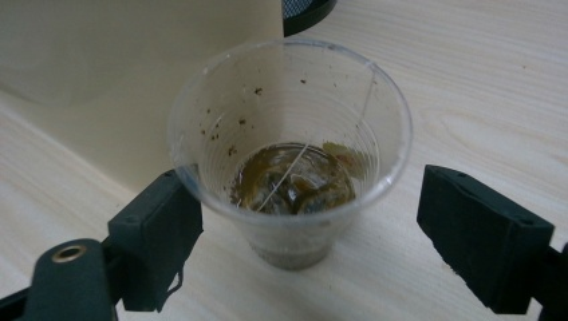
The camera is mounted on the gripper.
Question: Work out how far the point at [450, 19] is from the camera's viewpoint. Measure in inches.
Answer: 10.5 inches.

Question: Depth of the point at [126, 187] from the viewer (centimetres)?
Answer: 17.7 centimetres.

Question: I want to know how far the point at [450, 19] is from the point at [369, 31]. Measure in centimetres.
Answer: 7.9 centimetres.

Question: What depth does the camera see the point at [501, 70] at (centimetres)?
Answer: 22.7 centimetres.

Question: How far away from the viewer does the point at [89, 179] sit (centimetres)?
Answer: 18.2 centimetres.

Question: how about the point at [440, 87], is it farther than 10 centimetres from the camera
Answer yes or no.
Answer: Yes.

